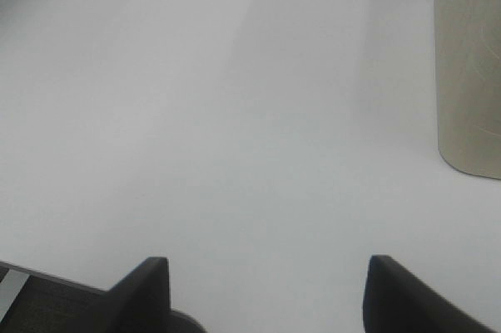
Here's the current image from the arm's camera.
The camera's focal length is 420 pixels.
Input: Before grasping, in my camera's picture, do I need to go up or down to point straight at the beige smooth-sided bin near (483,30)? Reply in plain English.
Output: Up, toward the beige smooth-sided bin.
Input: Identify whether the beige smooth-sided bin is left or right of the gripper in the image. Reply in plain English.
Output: Confirmed: right.
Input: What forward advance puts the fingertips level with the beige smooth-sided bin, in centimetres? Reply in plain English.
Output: I'd say 20.0cm.
